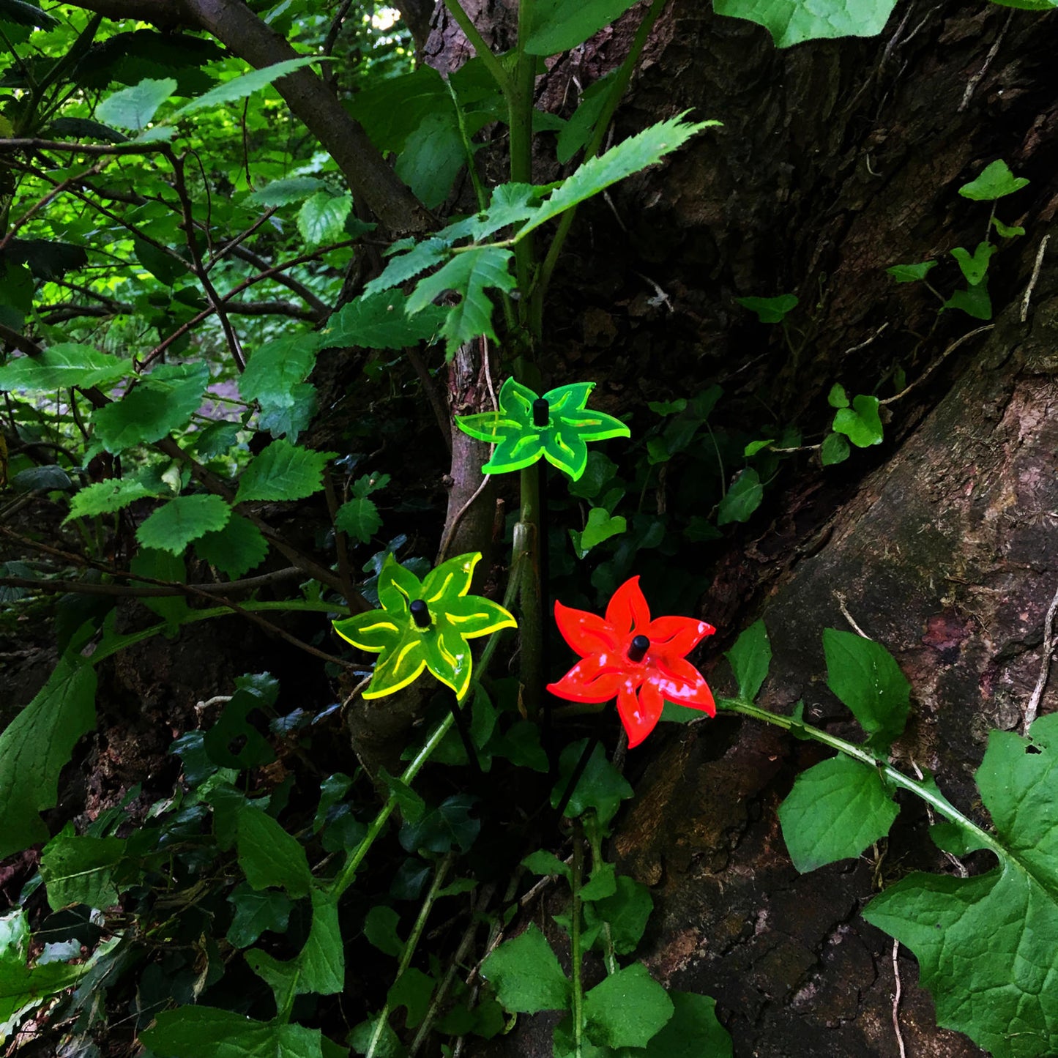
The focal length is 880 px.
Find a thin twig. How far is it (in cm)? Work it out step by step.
Pixel: (1034, 277)
Edge pixels: (1021, 321), (1046, 235)
Size in the image = sqrt((1046 - 1021)^2 + (321 - 235)^2) = 90 px
Physical size: about 4.6 cm
Depth = focal length * physical size / size in the image = 880 * 4.6 / 90 = 45.0 cm
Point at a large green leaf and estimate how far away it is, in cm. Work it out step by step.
Pixel: (867, 684)
Edge pixels: (835, 629), (898, 736)
Size in the image = sqrt((898 - 835)^2 + (736 - 629)^2) = 124 px
Physical size: about 5.5 cm
Depth = focal length * physical size / size in the image = 880 * 5.5 / 124 = 39.0 cm
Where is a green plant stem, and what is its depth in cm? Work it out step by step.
Pixel: (867, 760)
Edge pixels: (718, 698), (1008, 853)
Size in the image = sqrt((1008 - 718)^2 + (853 - 698)^2) = 329 px
Physical size: about 14.0 cm
Depth = focal length * physical size / size in the image = 880 * 14.0 / 329 = 37.4 cm
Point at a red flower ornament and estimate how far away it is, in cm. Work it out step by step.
Pixel: (634, 659)
Edge pixels: (556, 621), (714, 703)
Size in the image = sqrt((714 - 556)^2 + (703 - 621)^2) = 178 px
Physical size: about 6.9 cm
Depth = focal length * physical size / size in the image = 880 * 6.9 / 178 = 34.1 cm
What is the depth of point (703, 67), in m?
0.540
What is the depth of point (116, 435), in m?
0.355
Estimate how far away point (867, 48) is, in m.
0.538
